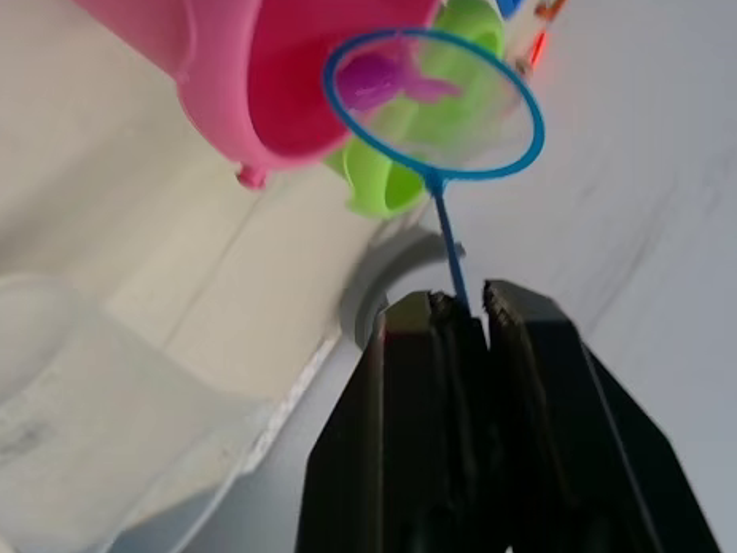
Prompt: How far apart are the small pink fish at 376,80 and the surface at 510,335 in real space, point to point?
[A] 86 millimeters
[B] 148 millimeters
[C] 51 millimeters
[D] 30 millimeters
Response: B

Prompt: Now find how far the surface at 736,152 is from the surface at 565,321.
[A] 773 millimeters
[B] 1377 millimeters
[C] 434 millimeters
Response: A

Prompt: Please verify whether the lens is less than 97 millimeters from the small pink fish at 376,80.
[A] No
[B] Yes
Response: A

